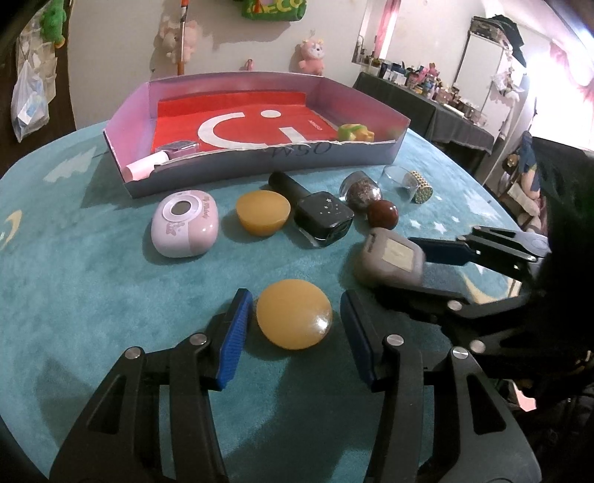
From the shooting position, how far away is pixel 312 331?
10.0 centimetres

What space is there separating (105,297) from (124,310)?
19mm

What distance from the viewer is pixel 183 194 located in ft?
0.459

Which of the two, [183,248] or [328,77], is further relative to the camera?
[328,77]

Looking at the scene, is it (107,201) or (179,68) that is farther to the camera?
(179,68)

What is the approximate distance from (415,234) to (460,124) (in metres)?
1.419

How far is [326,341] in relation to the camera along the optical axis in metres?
0.115

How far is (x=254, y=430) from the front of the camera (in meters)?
0.077

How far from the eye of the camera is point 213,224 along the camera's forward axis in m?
0.134

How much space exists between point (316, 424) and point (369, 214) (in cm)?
15.1

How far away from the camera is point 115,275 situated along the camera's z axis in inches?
4.46

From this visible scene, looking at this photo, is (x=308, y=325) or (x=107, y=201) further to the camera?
(x=107, y=201)

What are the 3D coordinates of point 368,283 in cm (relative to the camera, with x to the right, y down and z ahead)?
(4.6, 2.9, 13.7)

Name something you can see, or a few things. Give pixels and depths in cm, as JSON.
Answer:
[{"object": "green-yellow toy", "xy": [354, 132], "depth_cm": 25.0}, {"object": "yellow half-dome", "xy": [293, 314], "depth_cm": 10.4}, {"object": "purple box", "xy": [260, 164], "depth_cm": 18.7}]

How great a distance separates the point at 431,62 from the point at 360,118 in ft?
6.542

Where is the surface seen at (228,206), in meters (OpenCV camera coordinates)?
(-0.052, -0.024, 0.172)

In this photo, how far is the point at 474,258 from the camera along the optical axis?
0.425ft

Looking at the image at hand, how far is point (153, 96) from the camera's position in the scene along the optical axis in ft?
0.825
